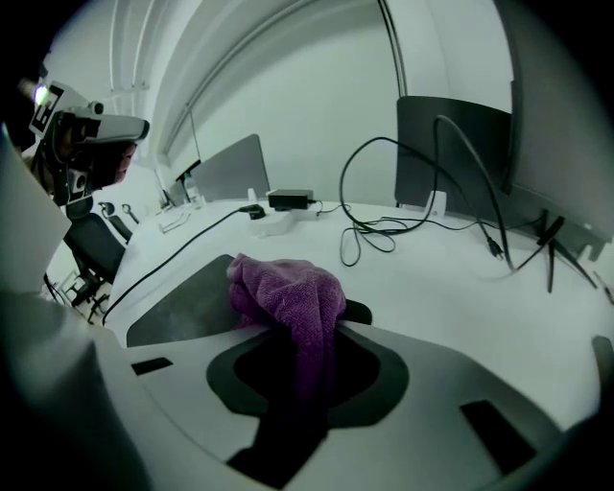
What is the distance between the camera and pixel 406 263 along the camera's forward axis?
0.171 metres

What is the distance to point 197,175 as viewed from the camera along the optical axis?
0.782 metres

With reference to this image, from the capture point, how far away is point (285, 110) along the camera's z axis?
55.9 centimetres

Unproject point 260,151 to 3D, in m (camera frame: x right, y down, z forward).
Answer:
(-0.175, -0.327, 0.443)

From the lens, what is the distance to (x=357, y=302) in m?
0.133

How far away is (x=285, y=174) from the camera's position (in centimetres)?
76.2

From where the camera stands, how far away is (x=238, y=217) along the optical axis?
43.7 cm

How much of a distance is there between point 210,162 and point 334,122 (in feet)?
2.143

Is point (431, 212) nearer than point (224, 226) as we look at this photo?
Yes

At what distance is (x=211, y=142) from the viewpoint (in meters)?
0.951

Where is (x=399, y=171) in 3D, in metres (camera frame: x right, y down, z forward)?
(0.197, -0.162, 0.272)

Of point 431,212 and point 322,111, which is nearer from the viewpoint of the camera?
point 431,212

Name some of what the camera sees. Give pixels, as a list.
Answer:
- monitor (451, 158)

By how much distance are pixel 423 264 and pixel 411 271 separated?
1.06 inches

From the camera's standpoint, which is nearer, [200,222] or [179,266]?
[179,266]

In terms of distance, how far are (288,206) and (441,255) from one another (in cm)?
28.7

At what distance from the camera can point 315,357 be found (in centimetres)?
8.1

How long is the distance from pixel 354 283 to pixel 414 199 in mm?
271
